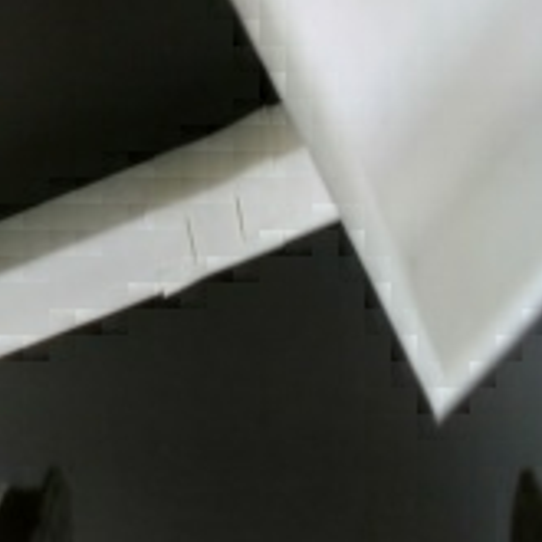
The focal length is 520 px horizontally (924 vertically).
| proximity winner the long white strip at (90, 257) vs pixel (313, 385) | long white strip at (90, 257) |
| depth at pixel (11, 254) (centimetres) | 21.1 |
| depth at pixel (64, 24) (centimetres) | 20.4 |
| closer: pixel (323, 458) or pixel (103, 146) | pixel (103, 146) |
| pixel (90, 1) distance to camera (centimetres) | 20.2 |
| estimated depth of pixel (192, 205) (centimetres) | 20.0 |
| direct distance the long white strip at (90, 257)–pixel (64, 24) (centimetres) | 5.3 |
